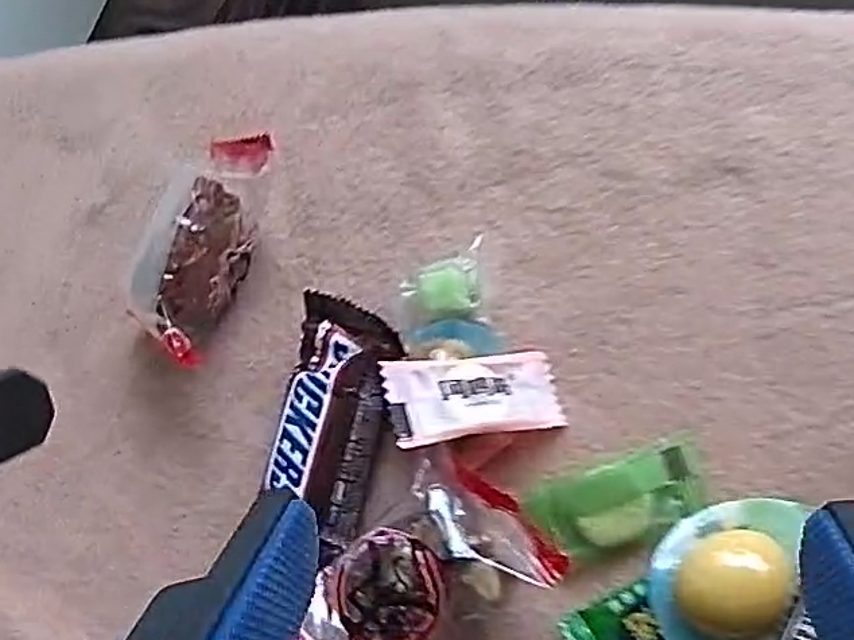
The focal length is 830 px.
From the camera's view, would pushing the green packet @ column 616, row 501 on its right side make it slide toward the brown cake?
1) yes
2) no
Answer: 1) yes
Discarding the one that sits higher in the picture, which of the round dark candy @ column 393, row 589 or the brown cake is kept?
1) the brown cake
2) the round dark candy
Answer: 2) the round dark candy
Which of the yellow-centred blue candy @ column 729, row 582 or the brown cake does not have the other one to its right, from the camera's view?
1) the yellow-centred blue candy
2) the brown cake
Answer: 1) the yellow-centred blue candy
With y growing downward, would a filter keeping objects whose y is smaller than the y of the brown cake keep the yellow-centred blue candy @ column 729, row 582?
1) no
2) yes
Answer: 1) no
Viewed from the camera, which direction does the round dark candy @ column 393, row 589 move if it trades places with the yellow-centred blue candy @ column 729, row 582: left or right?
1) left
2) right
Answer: 2) right
